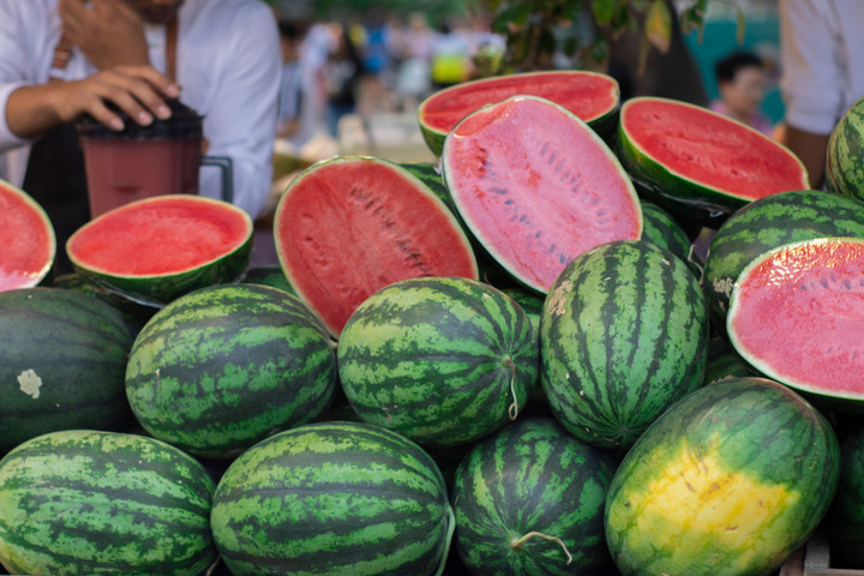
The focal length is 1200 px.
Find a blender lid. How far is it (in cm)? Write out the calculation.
Location: (154, 131)
Opposite edges: (76, 127), (202, 123)
Size in the image = √((202 - 76)² + (127 - 123)²) = 126 px
Physical size ≈ 20.3 cm
Depth = focal length × physical size / size in the image = 1200 × 20.3 / 126 = 193.3 cm
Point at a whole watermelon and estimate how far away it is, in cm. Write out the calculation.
Location: (622, 340)
Opposite edges: (591, 441), (651, 244)
Size in the image = √((651 - 591)² + (441 - 244)²) = 206 px
Physical size ≈ 23.2 cm
Depth = focal length × physical size / size in the image = 1200 × 23.2 / 206 = 135.1 cm
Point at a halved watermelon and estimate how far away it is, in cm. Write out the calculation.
Location: (363, 233)
Opposite edges: (276, 238), (461, 231)
Size in the image = √((461 - 276)² + (238 - 231)²) = 185 px
Physical size ≈ 24.3 cm
Depth = focal length × physical size / size in the image = 1200 × 24.3 / 185 = 157.6 cm
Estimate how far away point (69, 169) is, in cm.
232.5
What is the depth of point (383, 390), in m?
1.358
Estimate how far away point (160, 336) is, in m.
1.412
